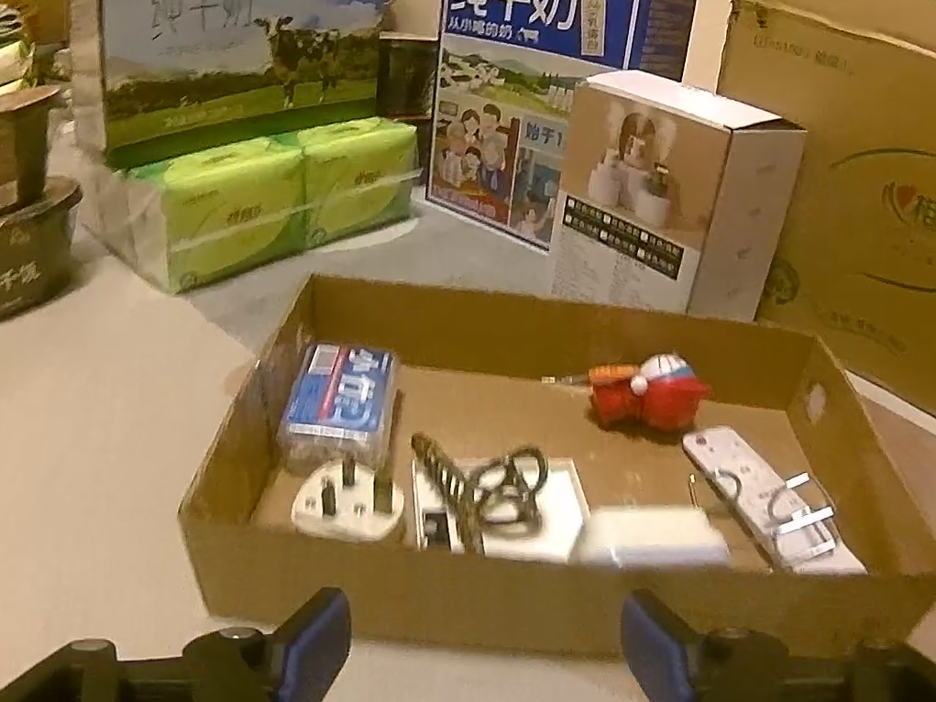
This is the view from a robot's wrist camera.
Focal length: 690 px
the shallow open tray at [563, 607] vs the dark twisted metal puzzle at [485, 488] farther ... dark twisted metal puzzle
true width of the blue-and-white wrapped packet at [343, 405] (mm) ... 57
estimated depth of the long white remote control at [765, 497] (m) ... 0.357
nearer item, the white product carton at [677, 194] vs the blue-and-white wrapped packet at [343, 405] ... blue-and-white wrapped packet
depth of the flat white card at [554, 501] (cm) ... 35.5
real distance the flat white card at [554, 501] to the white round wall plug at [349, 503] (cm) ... 10.7
